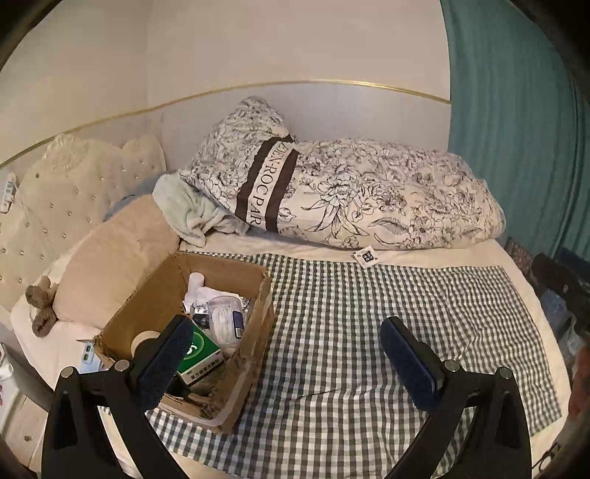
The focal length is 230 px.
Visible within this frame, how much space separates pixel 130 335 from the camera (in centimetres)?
31.4

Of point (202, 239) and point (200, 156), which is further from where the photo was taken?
point (200, 156)

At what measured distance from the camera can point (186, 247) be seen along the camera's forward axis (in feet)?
2.377

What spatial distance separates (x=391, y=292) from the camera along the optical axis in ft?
1.704

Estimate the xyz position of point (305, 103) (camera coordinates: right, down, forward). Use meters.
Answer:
(0.107, -0.852, 1.093)

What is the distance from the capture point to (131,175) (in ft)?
3.783

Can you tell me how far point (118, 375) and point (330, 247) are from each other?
67.7cm

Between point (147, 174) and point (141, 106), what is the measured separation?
575 mm

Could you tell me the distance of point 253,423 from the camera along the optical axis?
11.19 inches

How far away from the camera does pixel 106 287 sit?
0.414 m

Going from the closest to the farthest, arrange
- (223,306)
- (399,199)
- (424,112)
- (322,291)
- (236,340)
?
(236,340) < (223,306) < (322,291) < (399,199) < (424,112)

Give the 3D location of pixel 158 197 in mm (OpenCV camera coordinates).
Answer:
(-467, -201, 714)

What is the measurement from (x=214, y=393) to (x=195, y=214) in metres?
0.620

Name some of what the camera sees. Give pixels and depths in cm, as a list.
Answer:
- checked cloth (368, 331): 43.3 cm
- green carton (205, 353): 29.1 cm

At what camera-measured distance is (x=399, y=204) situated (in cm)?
63.2

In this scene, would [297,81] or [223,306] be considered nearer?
[223,306]

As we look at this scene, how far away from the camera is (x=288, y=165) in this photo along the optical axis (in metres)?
0.651

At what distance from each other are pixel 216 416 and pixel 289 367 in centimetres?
19.5
